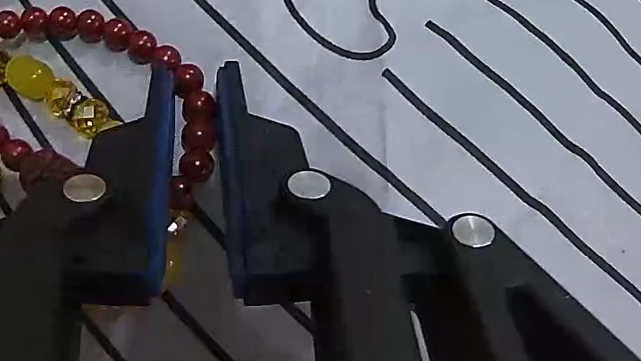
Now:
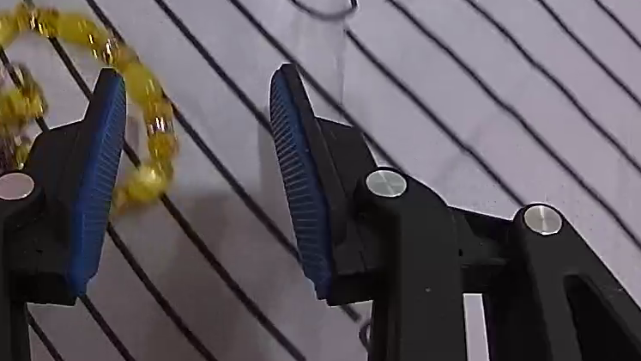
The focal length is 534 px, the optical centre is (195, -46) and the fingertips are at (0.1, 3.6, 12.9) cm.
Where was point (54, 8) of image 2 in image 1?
[7, 52]
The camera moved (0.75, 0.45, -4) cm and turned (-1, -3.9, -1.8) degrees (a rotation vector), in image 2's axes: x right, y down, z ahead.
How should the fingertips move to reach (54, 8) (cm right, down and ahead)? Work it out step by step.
Match in image 1: (7, 52)
Lens distortion: too large to triangulate
Estimated depth ≈ 18.2 cm
Right of the camera ≈ -5.0 cm
Down from the camera ≈ 1.9 cm
Offset = (right, down, depth) - fingertips = (-5.0, 1.9, 18.2) - (0.1, 3.6, 12.9) = (-5.1, -1.7, 5.3) cm
Would closing now pinch that exact spot? no
